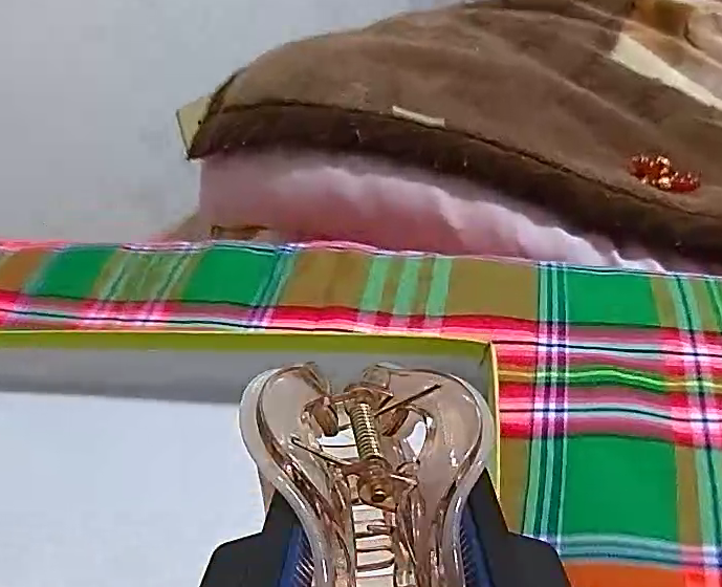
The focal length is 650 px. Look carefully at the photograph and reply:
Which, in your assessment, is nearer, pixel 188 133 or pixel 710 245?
pixel 710 245

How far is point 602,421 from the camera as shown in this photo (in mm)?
234

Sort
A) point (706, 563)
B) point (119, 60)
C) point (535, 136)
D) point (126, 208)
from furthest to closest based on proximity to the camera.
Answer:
point (126, 208), point (119, 60), point (535, 136), point (706, 563)

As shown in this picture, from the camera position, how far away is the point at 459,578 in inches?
3.88

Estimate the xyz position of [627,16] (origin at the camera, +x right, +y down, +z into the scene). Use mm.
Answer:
(296, -316, 635)

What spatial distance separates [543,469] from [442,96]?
0.323m

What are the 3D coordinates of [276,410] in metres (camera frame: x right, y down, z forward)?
(-0.016, 0.021, 0.116)

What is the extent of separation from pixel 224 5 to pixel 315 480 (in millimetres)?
1259

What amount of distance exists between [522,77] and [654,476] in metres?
0.371

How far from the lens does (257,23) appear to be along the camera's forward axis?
125.9cm

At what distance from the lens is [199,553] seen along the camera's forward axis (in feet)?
0.702

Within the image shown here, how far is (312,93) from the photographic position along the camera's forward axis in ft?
1.597

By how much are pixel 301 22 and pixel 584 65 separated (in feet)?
3.225

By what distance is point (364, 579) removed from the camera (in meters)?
0.101

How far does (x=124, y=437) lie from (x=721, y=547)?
9.50 inches

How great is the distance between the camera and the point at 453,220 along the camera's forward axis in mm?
417

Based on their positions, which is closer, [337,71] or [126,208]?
[337,71]

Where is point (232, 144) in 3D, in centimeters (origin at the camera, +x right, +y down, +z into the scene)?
(-10.5, -12.2, 51.1)

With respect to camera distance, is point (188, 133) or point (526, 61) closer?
point (526, 61)

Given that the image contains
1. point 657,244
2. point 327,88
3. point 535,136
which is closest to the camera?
point 657,244

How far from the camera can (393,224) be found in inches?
17.06

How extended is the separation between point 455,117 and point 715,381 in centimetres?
27.5

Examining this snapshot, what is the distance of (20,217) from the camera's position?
38.34 inches
